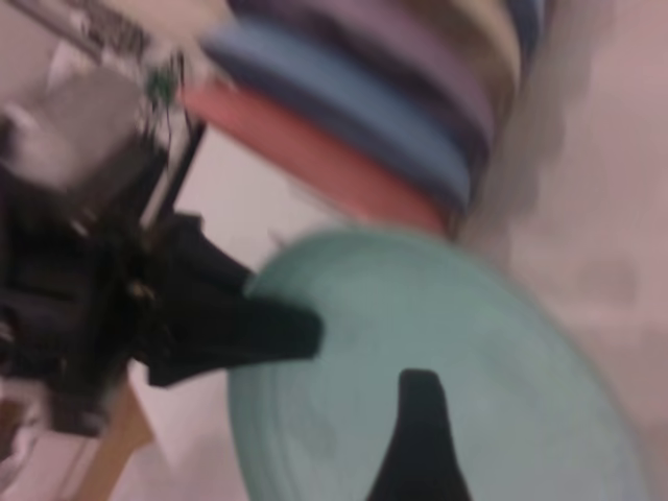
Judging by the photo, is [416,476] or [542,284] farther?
[542,284]

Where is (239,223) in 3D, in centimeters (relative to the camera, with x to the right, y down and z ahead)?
(-10.1, -3.7, 72.3)

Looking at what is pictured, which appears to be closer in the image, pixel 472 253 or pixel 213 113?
pixel 213 113

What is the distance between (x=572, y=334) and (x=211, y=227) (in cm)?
51.3

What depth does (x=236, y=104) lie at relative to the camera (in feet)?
1.036

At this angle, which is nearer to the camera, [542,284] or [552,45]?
[542,284]

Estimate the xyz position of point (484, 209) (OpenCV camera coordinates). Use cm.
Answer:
(10.6, -3.2, 43.3)

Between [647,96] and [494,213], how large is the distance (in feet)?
0.371

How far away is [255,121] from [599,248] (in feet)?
0.664

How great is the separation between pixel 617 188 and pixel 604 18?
0.395 ft

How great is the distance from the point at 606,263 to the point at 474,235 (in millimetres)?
100

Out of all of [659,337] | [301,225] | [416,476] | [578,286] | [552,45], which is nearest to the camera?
[416,476]

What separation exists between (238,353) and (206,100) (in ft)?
0.423

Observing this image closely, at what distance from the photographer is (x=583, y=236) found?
1.206 feet

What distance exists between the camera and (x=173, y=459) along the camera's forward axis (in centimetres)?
66.3

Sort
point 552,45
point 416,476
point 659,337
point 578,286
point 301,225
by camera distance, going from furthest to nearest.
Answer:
point 301,225 → point 552,45 → point 578,286 → point 659,337 → point 416,476

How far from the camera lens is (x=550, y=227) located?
387 mm

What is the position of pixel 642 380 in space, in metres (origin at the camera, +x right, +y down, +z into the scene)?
(0.157, 0.062, 0.320)

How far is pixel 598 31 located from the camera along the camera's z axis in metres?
0.402

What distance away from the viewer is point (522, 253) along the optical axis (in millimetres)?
398

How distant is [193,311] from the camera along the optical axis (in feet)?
0.924

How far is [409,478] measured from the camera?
8.7cm

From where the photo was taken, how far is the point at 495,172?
0.436m
